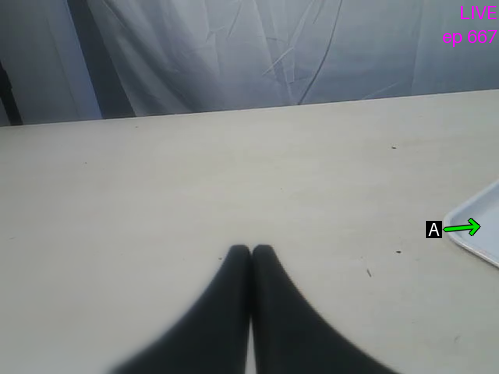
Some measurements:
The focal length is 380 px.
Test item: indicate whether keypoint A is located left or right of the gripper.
Right.
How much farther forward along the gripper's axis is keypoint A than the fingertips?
9.7 in.
